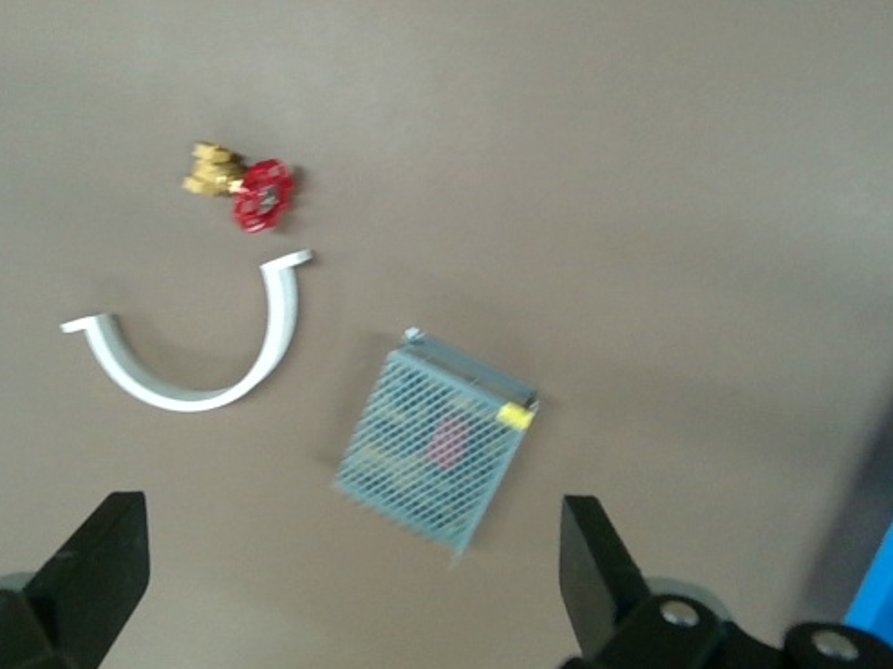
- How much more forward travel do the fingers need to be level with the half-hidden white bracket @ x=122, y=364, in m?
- 0.364 m.
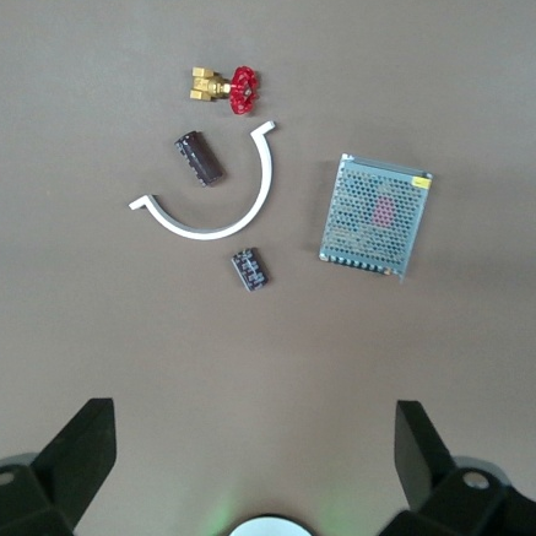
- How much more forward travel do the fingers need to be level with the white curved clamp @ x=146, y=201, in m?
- 0.413 m.
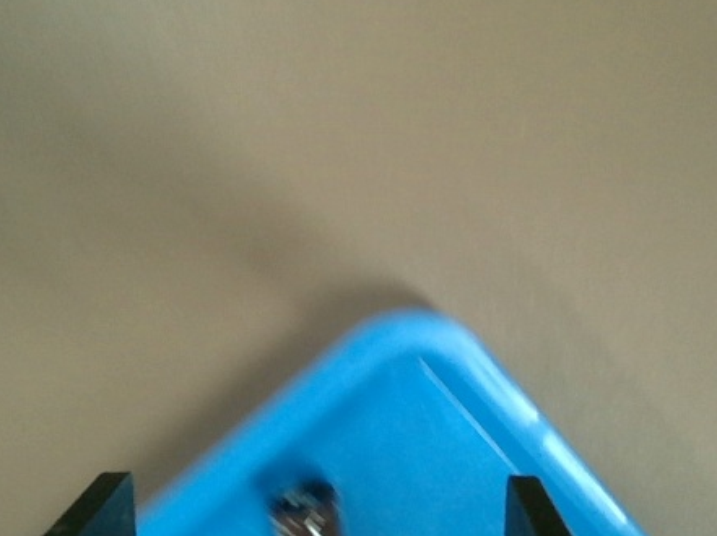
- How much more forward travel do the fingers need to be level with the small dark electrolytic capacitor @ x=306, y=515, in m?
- 0.083 m.
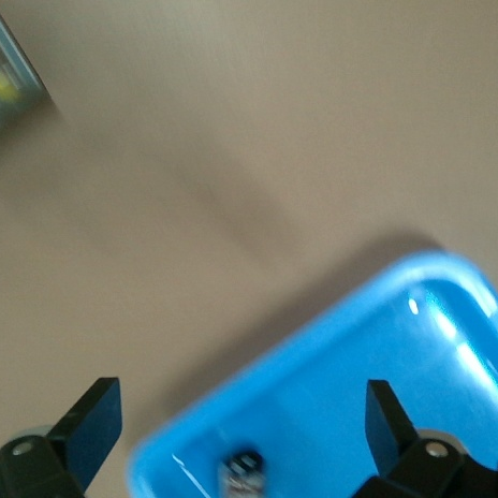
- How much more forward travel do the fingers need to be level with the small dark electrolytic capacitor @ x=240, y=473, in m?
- 0.098 m.
